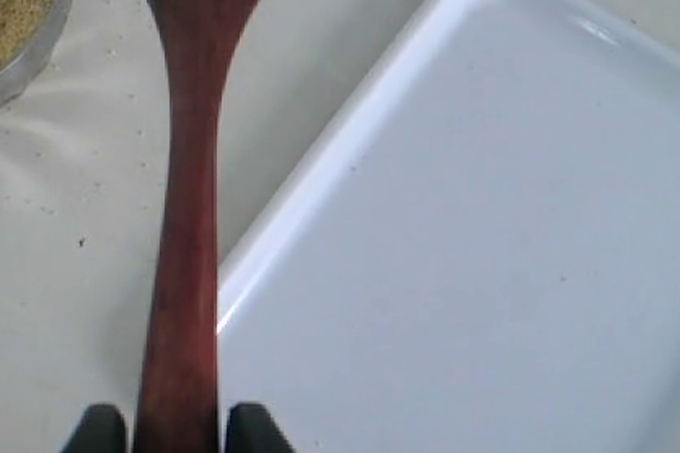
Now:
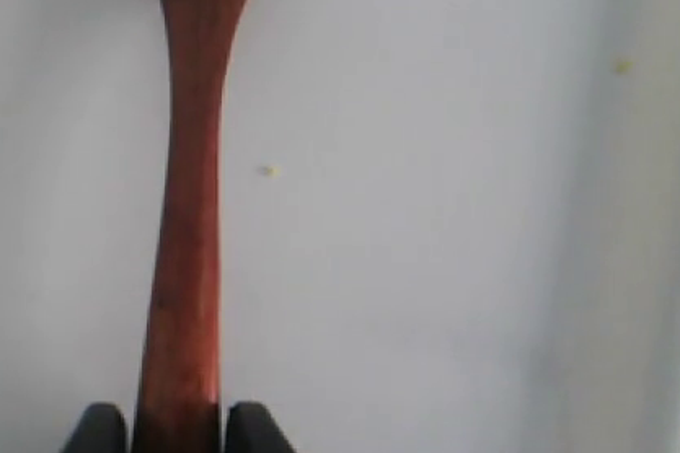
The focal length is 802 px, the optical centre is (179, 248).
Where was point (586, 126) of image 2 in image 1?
out of view
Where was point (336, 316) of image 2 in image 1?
[579, 364]
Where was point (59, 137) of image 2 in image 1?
[474, 247]
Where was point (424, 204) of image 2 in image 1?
[633, 330]
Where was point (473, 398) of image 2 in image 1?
[633, 421]
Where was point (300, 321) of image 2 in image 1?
[562, 360]
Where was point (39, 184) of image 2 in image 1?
[460, 264]
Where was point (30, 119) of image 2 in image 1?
[463, 236]
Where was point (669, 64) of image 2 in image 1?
out of view
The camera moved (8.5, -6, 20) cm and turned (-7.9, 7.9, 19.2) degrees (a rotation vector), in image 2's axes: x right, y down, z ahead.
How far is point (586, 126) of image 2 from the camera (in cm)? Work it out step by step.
In image 1: out of view, so can't triangulate
Estimated depth ≈ 15.9 cm
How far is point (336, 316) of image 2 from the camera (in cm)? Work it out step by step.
In image 1: (579, 364)
Lens distortion: small
Corrected for the turn = (579, 364) rotated by (7.9, -7.9, -19.2) degrees = (448, 139)
Parallax in y = 139 − 316 = -177 px
Pixels from centre = 139 − 248 = -109 px
Depth = (focal length × move down − pixels from centre × move ahead) / parallax = (802 × (-6) − (-109) × 20) / (-177) = (-4812 − (-2180)) / (-177) = -2632 / (-177) = 14.9 cm
